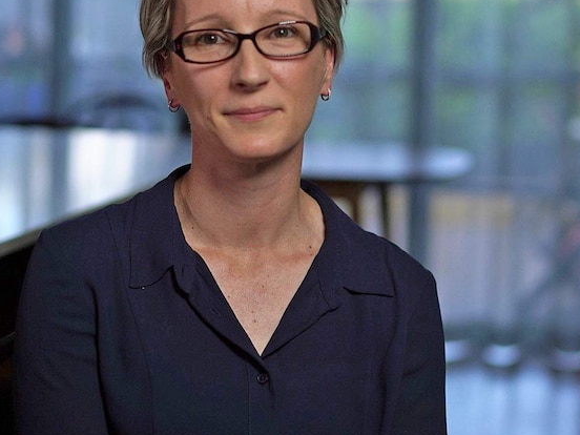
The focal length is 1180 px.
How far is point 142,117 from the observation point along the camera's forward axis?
4.97 metres

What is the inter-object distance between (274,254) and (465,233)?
336 centimetres

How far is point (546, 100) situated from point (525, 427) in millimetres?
1380

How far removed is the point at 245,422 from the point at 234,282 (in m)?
0.17

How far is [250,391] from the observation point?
4.27 ft

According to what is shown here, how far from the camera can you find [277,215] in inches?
55.2

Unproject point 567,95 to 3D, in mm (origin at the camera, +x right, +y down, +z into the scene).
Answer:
(1084, -477, 4569)

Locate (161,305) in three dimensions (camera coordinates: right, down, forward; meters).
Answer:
(-0.14, 0.10, 1.32)

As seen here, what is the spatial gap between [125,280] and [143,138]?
2.42m

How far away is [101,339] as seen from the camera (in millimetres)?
1285

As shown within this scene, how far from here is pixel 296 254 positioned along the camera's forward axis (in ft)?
4.69

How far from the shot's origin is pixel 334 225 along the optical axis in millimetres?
1450

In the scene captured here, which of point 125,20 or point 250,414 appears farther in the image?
point 125,20

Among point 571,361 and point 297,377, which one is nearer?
point 297,377

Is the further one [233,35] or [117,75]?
[117,75]

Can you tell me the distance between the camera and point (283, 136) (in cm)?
131

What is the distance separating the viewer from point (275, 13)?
1294 mm

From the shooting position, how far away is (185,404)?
1.30 m

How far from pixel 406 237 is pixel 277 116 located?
3.52m

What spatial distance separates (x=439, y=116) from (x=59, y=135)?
165 cm

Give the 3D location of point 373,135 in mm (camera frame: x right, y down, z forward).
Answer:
(338, -334, 4765)
